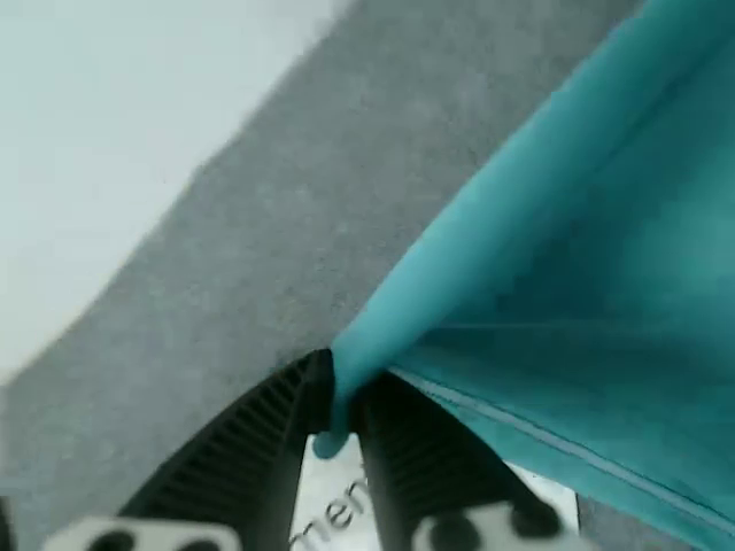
Tell me the distance from the viewpoint to the spot at (299,191).
[a] 90.6 cm
[b] 44.3 cm
Answer:
[b] 44.3 cm
What's the distance from my viewpoint to the spot at (230,265)?
[a] 77.1 cm
[b] 46.3 cm
Answer:
[b] 46.3 cm
how far away is the spot at (67,23) from the camera in this shot
[a] 37.2 cm
[b] 18.3 cm
Answer:
[a] 37.2 cm
distance from camera to the spot at (154,532)?
[a] 15.2 cm
[b] 3.4 cm
[c] 32.1 cm
[d] 7.2 cm
Answer:
[d] 7.2 cm
